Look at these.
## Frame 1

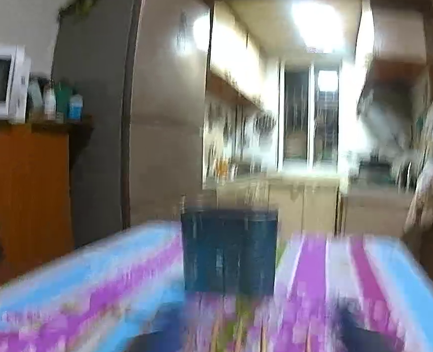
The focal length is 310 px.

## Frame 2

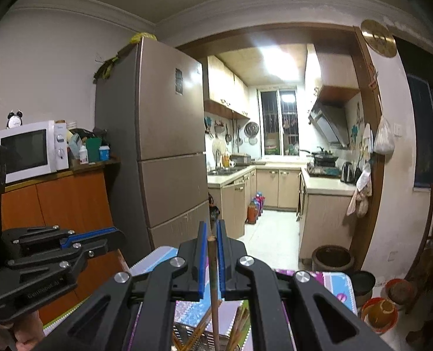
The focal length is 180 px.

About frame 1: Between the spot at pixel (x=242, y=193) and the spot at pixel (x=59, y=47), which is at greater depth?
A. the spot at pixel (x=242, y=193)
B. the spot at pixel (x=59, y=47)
A
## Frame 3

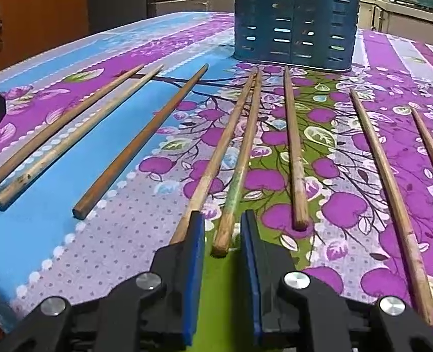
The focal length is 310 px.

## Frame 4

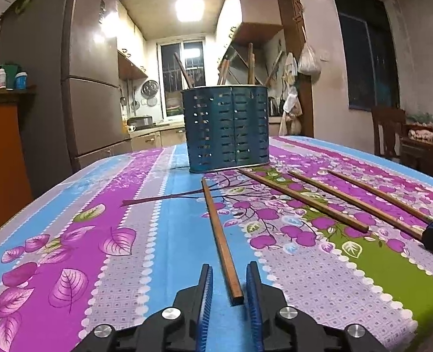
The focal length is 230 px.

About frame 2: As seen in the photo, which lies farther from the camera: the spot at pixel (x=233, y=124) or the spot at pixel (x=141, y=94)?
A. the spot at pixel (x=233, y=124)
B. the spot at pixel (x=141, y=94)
A
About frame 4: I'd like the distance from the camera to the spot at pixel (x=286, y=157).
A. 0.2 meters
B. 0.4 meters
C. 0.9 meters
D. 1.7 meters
B
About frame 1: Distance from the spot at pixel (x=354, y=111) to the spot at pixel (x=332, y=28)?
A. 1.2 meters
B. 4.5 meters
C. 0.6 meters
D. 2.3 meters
A
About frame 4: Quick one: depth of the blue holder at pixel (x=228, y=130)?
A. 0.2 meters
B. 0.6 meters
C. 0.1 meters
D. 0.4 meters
D
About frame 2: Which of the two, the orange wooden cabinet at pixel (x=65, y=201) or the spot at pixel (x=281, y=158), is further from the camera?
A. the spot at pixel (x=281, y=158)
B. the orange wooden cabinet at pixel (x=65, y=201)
A
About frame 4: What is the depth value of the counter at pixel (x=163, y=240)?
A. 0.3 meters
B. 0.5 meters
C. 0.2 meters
C
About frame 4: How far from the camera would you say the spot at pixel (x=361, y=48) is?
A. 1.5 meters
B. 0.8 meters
A
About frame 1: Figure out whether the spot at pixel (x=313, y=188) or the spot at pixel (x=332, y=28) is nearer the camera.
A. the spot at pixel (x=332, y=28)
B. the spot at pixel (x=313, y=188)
A
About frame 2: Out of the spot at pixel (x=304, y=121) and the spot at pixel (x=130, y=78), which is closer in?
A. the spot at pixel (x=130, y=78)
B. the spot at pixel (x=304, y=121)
A
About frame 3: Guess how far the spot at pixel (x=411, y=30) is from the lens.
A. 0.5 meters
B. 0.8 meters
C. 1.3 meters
C
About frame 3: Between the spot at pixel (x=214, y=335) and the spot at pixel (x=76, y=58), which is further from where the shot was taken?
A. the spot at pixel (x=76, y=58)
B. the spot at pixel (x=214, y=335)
A
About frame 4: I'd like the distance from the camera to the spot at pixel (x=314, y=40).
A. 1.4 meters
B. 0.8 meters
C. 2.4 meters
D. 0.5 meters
A
